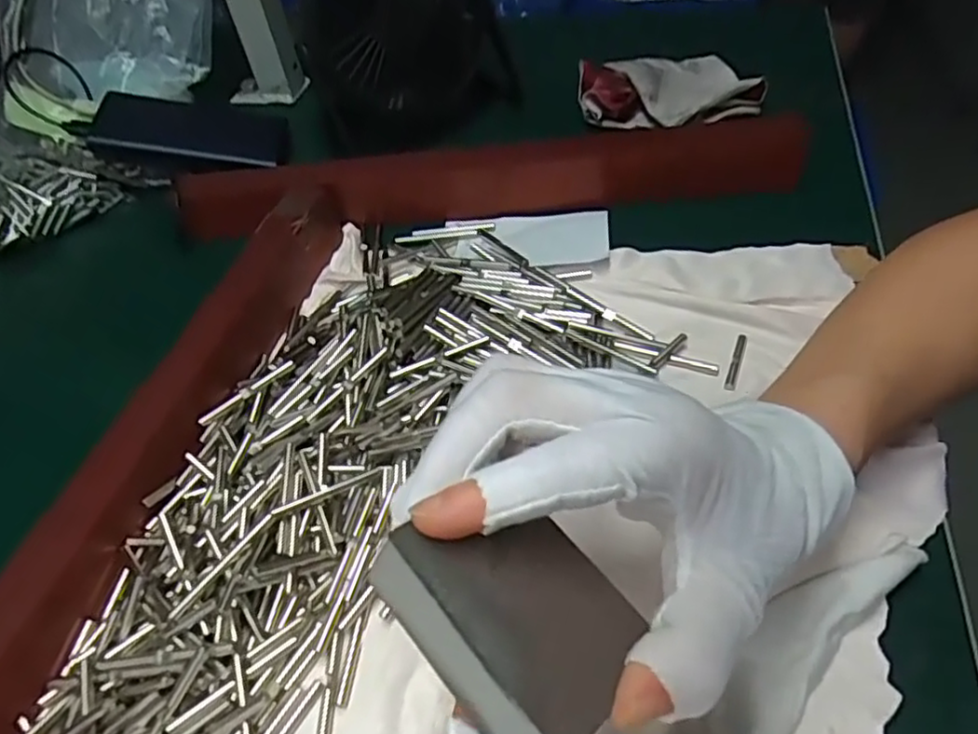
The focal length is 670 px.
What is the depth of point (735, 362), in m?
0.34
